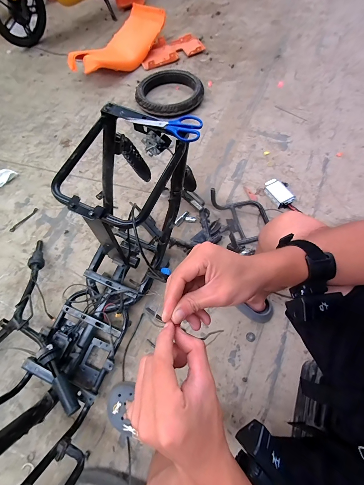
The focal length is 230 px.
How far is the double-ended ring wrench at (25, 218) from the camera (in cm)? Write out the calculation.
Edge pixels: (9, 231), (38, 208)
Physical size across the view ≈ 15.5 cm
Size in the image = √((38 − 9)² + (231 − 208)²) = 37 px
Depth = focal length × physical size / size in the image = 230 × 15.5 / 37 = 96.4 cm
